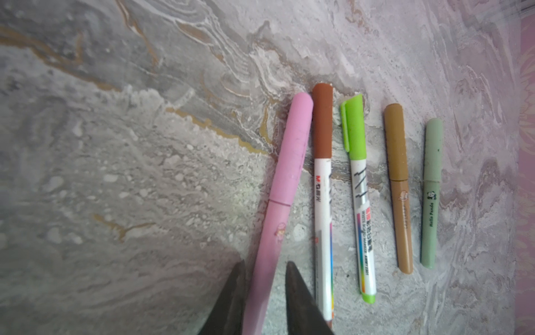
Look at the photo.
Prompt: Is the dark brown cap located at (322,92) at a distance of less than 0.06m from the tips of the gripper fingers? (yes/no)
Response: no

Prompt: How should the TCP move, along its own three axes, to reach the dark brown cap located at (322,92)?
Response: right 0.034m / up 0.073m / forward 0.057m

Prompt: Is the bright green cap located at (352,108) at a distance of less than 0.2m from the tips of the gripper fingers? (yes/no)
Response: yes

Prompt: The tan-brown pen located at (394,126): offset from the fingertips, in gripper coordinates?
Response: right 0.104m / up 0.046m / forward 0.085m

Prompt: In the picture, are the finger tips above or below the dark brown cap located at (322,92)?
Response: below

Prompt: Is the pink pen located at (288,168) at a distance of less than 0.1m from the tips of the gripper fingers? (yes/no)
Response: yes

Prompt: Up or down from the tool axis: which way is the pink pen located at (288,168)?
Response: up

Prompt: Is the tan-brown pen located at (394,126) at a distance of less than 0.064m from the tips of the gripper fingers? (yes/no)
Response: no

